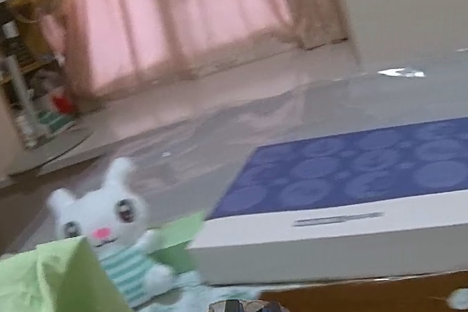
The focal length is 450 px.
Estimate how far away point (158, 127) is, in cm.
141.1
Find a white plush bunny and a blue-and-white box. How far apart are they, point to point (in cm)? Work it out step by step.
White plush bunny: pixel (108, 214), depth ≈ 52.2 cm
Blue-and-white box: pixel (409, 198), depth ≈ 45.8 cm
Difference across the image ≈ 34.1 cm
Depth difference = 52.2 − 45.8 = 6.4 cm
Distance = √(difference across the image² + depth difference²) = √(34.1² + 6.4²) = 34.7 cm
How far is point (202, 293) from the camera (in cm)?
53.5
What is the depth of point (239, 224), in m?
0.53
